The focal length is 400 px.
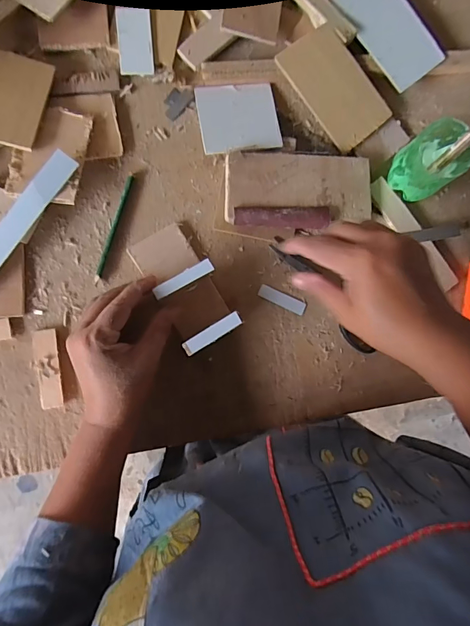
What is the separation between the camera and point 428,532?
208 millimetres

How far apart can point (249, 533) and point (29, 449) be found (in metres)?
0.244

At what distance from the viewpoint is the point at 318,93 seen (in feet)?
1.412

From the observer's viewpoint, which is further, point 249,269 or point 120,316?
point 249,269

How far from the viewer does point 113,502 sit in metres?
0.347

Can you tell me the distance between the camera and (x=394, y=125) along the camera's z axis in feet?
1.446

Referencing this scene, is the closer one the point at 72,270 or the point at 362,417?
the point at 72,270

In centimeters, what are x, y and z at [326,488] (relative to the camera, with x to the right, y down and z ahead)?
(6.2, 11.8, 27.0)

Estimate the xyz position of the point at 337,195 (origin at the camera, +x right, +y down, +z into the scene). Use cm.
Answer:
(10.6, -12.1, 41.5)

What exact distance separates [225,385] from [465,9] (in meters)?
0.509

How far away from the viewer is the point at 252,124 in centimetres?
41.9

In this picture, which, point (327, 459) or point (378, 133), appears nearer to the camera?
point (327, 459)

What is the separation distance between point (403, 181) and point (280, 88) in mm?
165

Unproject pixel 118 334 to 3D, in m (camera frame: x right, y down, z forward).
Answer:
(-0.099, 0.018, 0.342)

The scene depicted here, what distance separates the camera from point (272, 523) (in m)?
0.257

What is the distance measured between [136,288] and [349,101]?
0.991 feet

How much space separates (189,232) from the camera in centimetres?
41.4

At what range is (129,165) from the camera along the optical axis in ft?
1.355

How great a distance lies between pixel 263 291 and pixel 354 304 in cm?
13.9

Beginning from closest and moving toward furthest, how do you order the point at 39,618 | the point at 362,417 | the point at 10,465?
the point at 39,618 < the point at 10,465 < the point at 362,417

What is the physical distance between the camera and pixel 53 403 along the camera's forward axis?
14.98 inches

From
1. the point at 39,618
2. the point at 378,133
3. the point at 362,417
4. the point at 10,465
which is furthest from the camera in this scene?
the point at 362,417

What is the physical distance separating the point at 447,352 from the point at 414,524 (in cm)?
11.5
